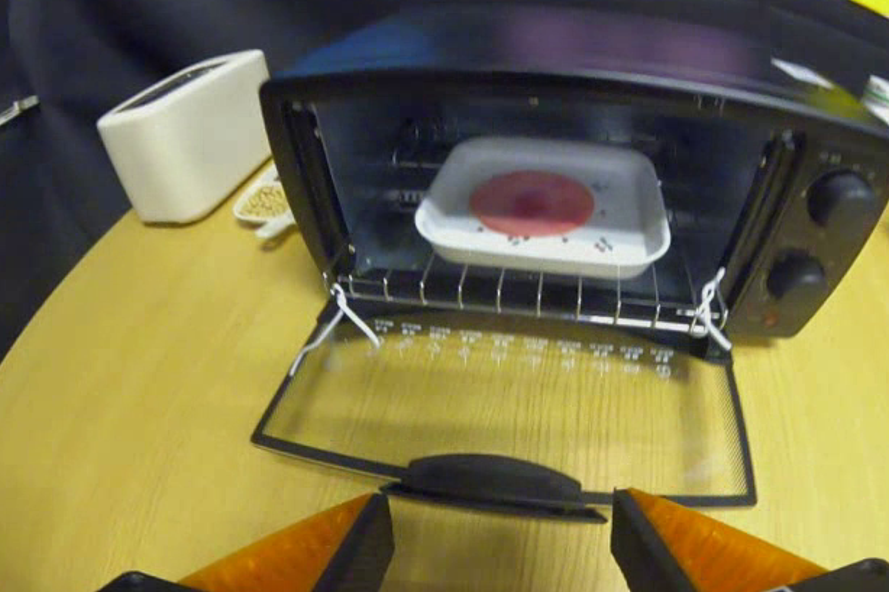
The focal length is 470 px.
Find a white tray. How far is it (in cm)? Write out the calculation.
Pixel: (449, 220)
Edges: (423, 195), (667, 218)
Size in the image = √((667 − 423)² + (218 − 195)²) = 245 px
Physical size ≈ 14.6 cm
Depth = focal length × physical size / size in the image = 470 × 14.6 / 245 = 28.0 cm
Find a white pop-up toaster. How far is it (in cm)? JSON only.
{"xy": [184, 135], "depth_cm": 34.1}
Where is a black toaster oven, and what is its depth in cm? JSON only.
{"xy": [579, 190], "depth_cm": 28.6}
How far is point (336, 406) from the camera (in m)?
0.280
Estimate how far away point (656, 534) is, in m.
0.113
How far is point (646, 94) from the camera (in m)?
0.176
